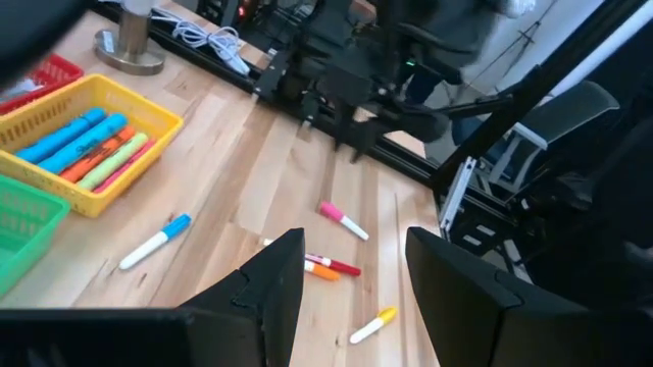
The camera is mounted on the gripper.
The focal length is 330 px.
To get the tool pointing straight at the yellow bin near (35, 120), which way do I go and by how much? Reply in plain English.
Answer: 0.301 meters left and 0.006 meters up.
From the wrist camera view, how far is the pink marker near (330, 210) from the fingertips? Reply in plain English.
Answer: Roughly 0.385 meters.
